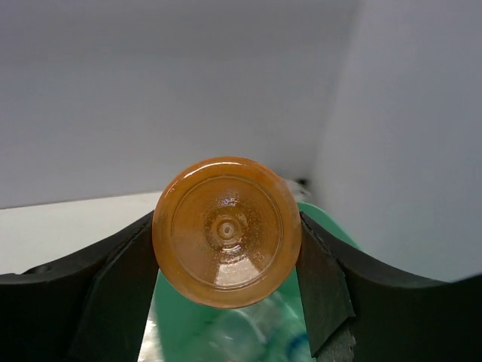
The distance between the lens and the orange bottle at (227, 224) is 12.2 centimetres.
Side to side, the width of the orange bottle at (227, 224) is about 5.9 centimetres.
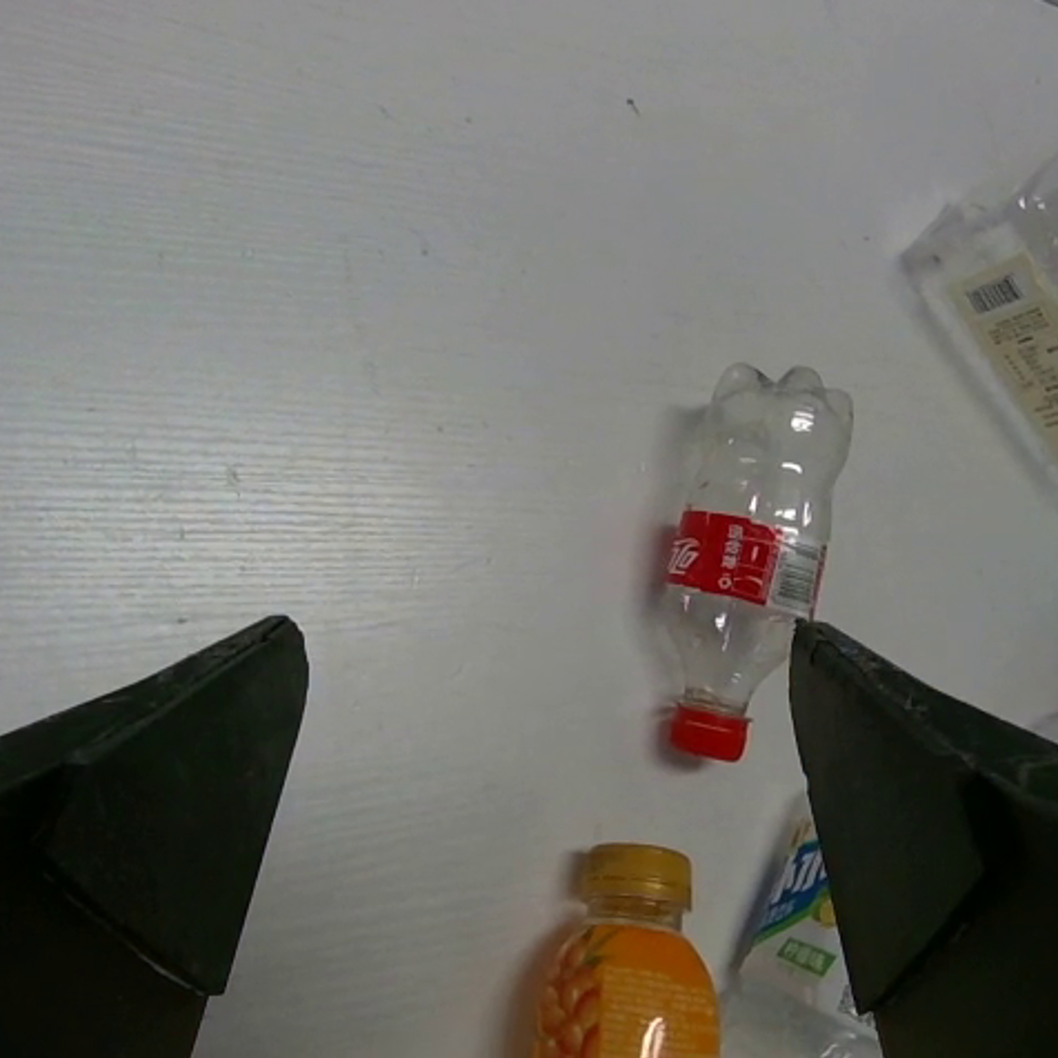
The distance between the lens and the red-labelled bottle at (752, 539) is 33.3 centimetres.
Side to side, the width of the red-labelled bottle at (752, 539) is about 5.8 centimetres.
